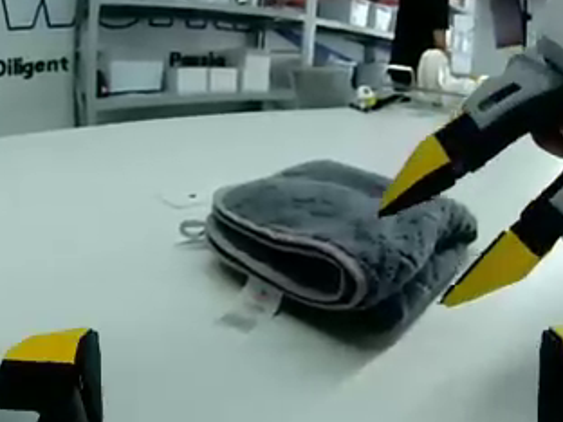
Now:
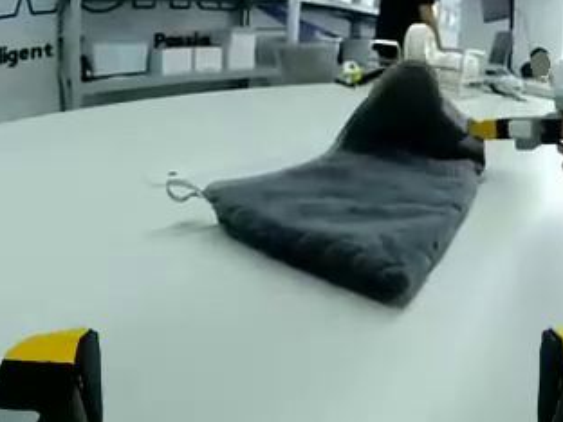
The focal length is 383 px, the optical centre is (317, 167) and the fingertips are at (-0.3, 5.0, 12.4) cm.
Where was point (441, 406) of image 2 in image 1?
[438, 415]
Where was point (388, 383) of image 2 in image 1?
[385, 393]
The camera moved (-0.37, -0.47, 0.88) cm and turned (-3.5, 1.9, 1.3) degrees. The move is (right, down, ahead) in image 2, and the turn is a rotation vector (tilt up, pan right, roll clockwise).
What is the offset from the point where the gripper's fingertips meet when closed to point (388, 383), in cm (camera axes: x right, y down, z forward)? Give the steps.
Match in image 1: (385, 393)
Lens distortion: too large to triangulate
Depth by eye ≈ 16.2 cm
Right of the camera ≈ 3.5 cm
Down from the camera ≈ 10.4 cm
From the fingertips = (right, down, depth) - fingertips = (3.5, 10.4, 16.2) - (-0.3, 5.0, 12.4) = (3.8, 5.4, 3.8) cm
Would the fingertips close on that exact spot? no
